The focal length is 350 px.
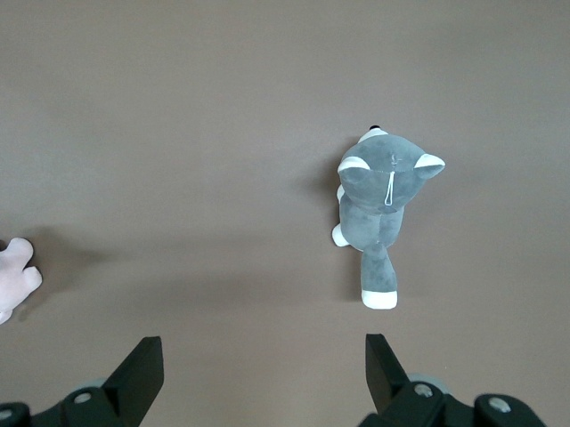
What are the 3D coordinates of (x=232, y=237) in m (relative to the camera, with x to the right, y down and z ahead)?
(-0.095, 0.039, 0.607)

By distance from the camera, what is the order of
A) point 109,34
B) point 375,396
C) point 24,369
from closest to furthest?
point 375,396 → point 109,34 → point 24,369

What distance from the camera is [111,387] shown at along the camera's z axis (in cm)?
11.4

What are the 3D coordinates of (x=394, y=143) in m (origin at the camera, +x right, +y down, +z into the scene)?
(0.142, -0.095, 0.456)

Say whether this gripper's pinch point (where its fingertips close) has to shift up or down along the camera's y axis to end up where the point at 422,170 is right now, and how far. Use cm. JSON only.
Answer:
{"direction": "up", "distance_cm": 11.8}

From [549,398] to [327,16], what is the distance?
803 millimetres

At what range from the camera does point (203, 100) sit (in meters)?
0.588

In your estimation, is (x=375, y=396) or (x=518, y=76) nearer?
(x=375, y=396)

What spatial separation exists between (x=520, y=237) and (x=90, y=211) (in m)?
0.766

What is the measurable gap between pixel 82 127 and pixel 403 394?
2.142 ft

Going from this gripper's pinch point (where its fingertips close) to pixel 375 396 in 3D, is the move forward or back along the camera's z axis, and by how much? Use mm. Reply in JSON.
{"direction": "back", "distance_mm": 32}

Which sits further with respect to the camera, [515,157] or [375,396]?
[515,157]

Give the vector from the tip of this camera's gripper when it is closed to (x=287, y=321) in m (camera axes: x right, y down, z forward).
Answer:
(0.011, 0.133, 0.456)

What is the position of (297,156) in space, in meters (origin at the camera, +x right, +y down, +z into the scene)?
(0.018, -0.102, 0.598)

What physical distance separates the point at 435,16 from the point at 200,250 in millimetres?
572

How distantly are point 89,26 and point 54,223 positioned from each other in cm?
34.3

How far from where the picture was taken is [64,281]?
607 mm

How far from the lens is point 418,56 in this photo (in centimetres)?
58.9

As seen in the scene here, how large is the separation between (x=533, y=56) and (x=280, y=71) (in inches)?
17.31

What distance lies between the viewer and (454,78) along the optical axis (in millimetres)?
593

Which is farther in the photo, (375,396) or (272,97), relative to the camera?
(272,97)

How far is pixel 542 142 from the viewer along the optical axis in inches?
23.78

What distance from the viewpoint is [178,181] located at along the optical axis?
59.7cm

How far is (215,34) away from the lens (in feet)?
1.903

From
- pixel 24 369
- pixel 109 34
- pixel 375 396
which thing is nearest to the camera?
pixel 375 396

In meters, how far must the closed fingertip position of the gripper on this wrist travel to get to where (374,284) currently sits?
0.376

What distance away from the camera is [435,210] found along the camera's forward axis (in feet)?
2.002
